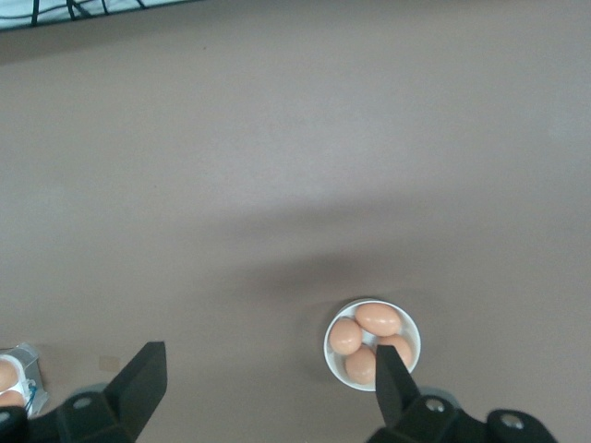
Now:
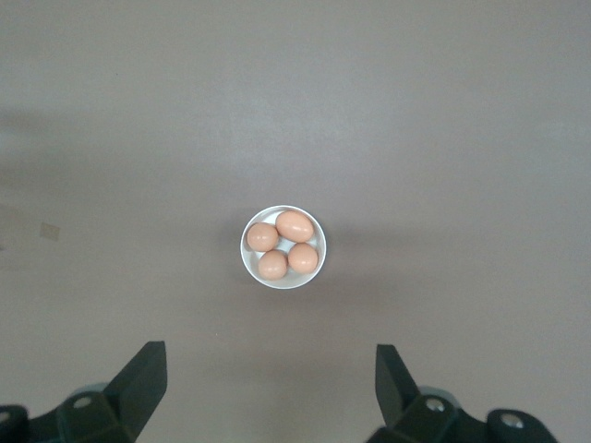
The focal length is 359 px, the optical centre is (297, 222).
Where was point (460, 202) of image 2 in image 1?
[553, 255]
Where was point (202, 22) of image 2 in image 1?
[238, 115]
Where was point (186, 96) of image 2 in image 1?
[233, 196]
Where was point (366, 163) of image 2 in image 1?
[441, 233]
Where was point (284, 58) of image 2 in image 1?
[334, 137]
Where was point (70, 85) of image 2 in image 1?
[107, 206]
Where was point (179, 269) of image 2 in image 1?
[255, 380]
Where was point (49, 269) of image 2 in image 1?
hidden
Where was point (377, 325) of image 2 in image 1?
[482, 403]
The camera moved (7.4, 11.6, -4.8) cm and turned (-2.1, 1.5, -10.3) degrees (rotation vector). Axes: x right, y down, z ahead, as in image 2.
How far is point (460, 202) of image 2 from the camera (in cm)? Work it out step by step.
Match in image 1: (553, 255)
Lens distortion: small
Corrected for the turn = (553, 255) rotated by (2.1, -1.5, 10.3) degrees = (529, 285)
Disparity in y = 285 − 202 = 83 px
Pixels from centre = 285 − 222 = 63 px
Depth = (focal length × move down − pixels from centre × move ahead) ÷ disparity = (359 × 11.6 − 63 × (-4.8)) ÷ 83 = (4164.4 − (-302.4)) ÷ 83 = 4466.8 ÷ 83 = 53.8 cm
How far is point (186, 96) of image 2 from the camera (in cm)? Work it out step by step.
Match in image 1: (233, 196)
Lens distortion: small
Corrected for the turn = (233, 196) rotated by (2.1, -1.5, 10.3) degrees = (230, 171)
Disparity in y = 171 − 96 = 75 px
Pixels from centre = 171 − 222 = -51 px
Depth = (focal length × move down − pixels from centre × move ahead) ÷ disparity = (359 × 11.6 − (-51) × (-4.8)) ÷ 75 = (4164.4 − 244.8) ÷ 75 = 3919.6 ÷ 75 = 52.3 cm
